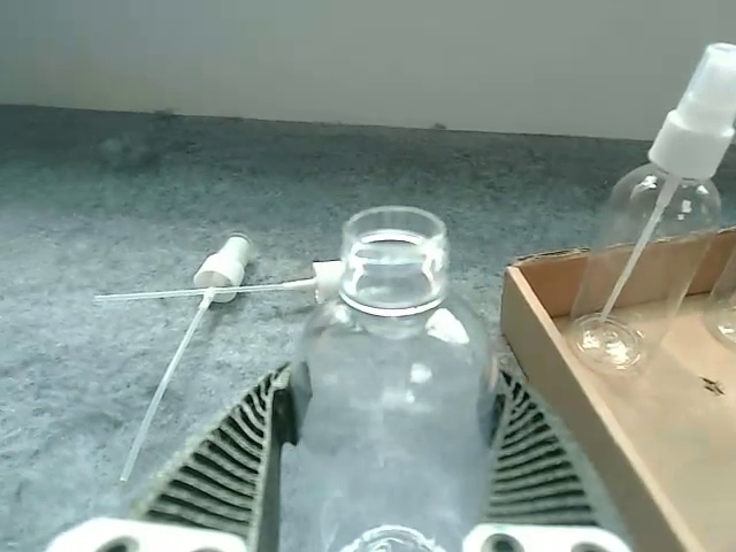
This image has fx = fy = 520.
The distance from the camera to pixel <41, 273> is 30.7 cm.
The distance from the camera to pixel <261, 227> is 34.0 cm.
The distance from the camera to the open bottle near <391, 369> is 10.3 cm.
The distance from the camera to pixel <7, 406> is 23.6 cm.
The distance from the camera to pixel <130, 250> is 32.3 cm.
